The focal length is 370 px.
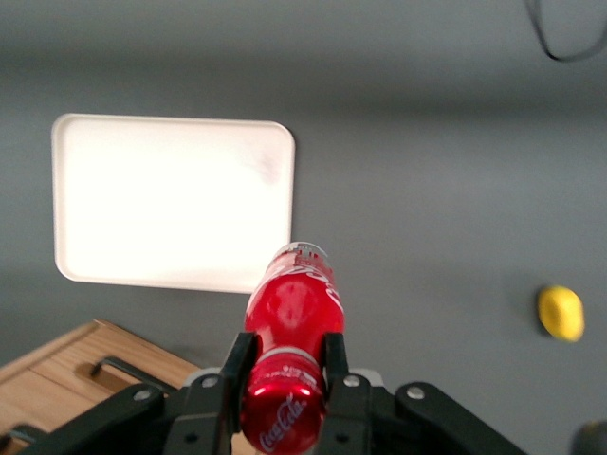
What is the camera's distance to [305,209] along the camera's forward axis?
0.574 metres

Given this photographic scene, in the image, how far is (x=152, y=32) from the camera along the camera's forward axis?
0.562m

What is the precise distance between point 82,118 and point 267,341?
0.589 meters

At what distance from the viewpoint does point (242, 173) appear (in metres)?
0.571

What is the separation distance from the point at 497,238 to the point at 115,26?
68.2 centimetres

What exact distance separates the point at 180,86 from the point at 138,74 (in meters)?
0.069

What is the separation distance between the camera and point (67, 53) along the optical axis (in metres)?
0.568

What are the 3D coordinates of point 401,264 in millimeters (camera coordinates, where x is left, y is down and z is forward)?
(-148, 58, 576)

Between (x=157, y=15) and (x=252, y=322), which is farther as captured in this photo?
(x=157, y=15)

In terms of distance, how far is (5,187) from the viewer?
58.8 cm

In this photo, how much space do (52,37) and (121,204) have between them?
11.06 inches

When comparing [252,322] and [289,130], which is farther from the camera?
[289,130]

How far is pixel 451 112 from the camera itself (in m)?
0.555

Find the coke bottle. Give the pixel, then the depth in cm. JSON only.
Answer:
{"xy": [291, 314], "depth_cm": 15.6}

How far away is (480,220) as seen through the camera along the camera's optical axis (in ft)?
1.857

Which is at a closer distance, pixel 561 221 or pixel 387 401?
pixel 387 401

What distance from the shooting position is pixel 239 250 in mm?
581

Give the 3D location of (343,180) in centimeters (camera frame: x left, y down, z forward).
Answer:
(-5.6, -7.4, 56.9)
